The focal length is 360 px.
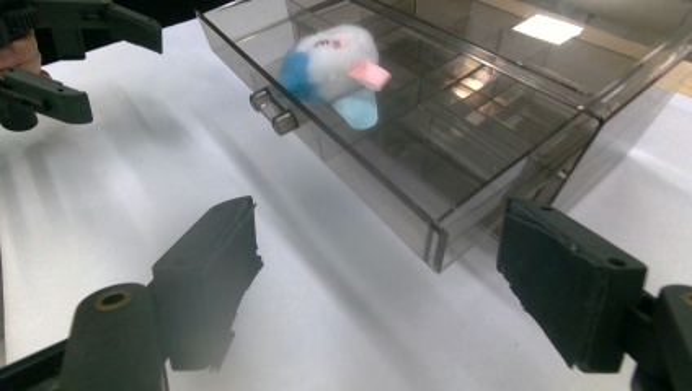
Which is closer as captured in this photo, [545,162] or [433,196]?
[545,162]

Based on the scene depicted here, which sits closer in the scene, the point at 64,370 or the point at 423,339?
the point at 64,370

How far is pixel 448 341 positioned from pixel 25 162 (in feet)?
1.175

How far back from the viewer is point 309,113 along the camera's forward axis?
0.160m

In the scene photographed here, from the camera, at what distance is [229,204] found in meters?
0.088

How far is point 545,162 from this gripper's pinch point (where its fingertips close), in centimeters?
8.4

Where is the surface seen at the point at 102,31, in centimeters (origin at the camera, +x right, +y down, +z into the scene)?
(-30.1, -20.2, 43.5)

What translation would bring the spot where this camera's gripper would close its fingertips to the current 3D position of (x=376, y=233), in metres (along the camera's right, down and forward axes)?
(0.011, 0.018, 0.116)

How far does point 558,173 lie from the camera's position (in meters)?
0.158

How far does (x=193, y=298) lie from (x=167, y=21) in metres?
0.618

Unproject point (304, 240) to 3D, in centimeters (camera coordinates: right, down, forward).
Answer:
(-2.6, 2.9, 22.9)

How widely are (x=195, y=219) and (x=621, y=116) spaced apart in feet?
0.811

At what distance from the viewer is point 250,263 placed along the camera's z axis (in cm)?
8.8

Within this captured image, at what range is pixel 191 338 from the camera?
67mm

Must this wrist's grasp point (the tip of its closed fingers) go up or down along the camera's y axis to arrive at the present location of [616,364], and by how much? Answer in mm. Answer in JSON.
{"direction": "down", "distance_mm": 27}

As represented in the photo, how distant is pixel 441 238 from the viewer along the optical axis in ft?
0.392

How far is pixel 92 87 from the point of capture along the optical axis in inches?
14.32

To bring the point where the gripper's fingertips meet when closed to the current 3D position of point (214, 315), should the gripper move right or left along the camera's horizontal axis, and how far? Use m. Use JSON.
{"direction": "left", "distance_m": 0.035}

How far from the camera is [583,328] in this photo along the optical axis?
0.070 metres

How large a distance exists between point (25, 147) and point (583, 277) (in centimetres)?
41.1

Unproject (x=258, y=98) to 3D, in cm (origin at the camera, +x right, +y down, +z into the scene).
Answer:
(-4.6, -5.1, 18.8)

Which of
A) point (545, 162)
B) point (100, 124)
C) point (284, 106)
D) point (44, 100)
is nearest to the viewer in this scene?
point (545, 162)

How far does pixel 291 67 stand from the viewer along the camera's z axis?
0.601 ft

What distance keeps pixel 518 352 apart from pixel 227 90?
31.8 centimetres

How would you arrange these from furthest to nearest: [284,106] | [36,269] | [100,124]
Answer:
[100,124] > [36,269] > [284,106]

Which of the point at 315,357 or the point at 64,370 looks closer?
the point at 64,370

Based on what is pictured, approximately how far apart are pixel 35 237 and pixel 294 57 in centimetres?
22.5
